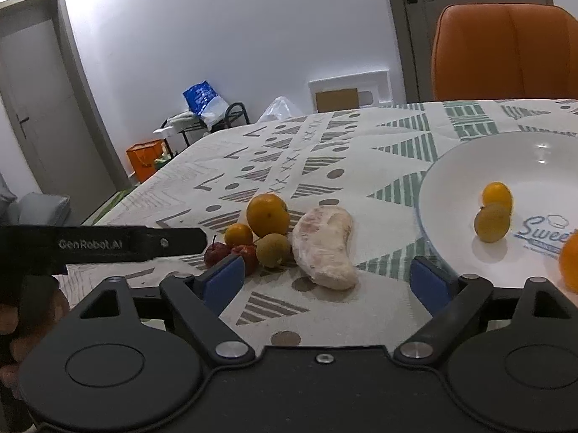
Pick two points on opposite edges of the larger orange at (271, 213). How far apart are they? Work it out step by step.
Real size: about 3.5 cm
Endpoints: (246, 217), (287, 212)
Size in the image = sqrt((287 - 246)^2 + (217 - 212)^2) = 41 px
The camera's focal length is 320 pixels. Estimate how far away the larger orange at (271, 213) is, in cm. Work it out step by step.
Depth = focal length * real size / size in the image = 320 * 3.5 / 41 = 27.3 cm
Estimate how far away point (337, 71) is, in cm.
168.4
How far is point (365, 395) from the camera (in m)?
0.045
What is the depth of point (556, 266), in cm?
16.1
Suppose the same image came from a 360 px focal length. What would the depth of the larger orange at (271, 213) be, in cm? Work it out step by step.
Depth = focal length * real size / size in the image = 360 * 3.5 / 41 = 30.7 cm
